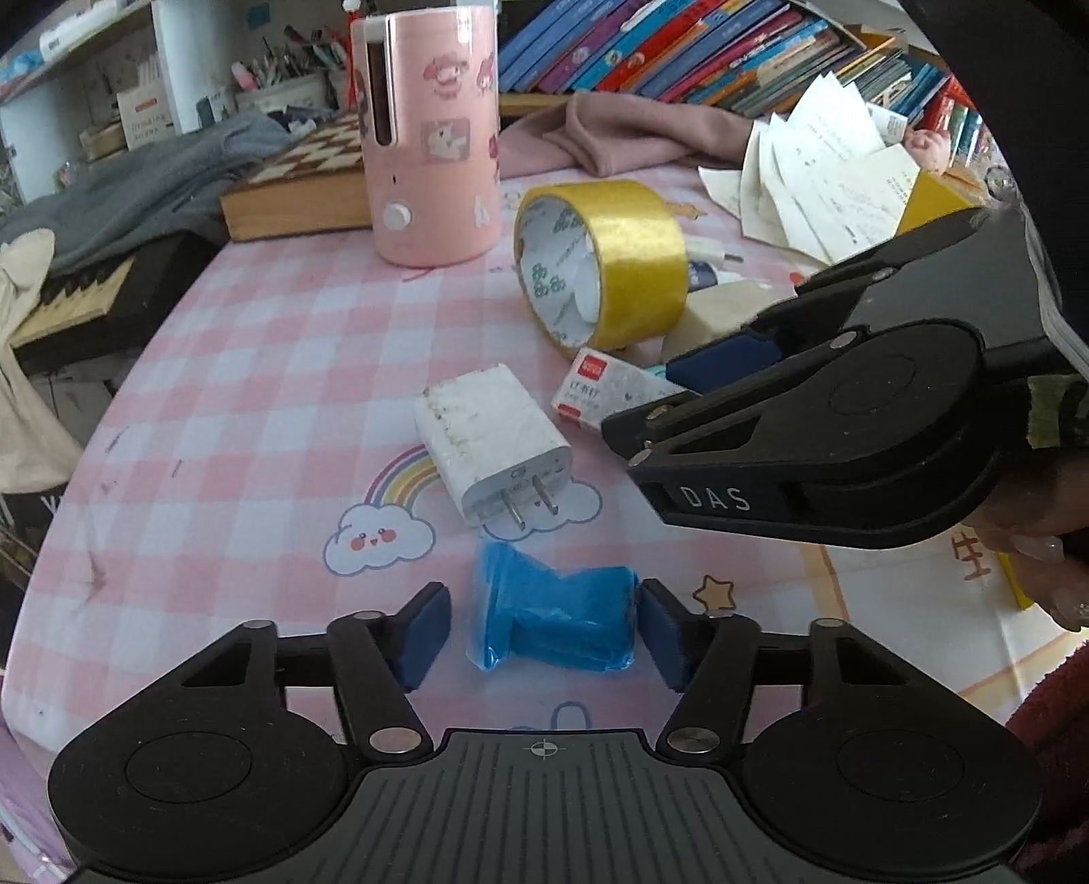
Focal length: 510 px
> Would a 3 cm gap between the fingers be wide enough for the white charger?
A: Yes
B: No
B
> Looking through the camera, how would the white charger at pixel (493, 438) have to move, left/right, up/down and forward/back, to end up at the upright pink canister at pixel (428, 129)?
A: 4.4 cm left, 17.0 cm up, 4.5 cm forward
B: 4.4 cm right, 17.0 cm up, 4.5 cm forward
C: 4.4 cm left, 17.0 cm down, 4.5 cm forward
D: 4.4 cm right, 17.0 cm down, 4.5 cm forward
A
